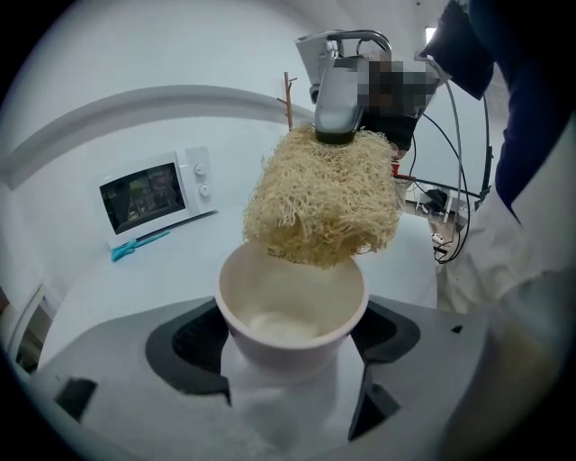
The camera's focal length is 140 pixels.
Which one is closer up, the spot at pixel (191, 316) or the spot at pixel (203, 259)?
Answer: The spot at pixel (191, 316)
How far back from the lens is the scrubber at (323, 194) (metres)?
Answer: 0.051 meters
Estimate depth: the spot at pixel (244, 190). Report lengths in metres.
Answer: 1.053 meters
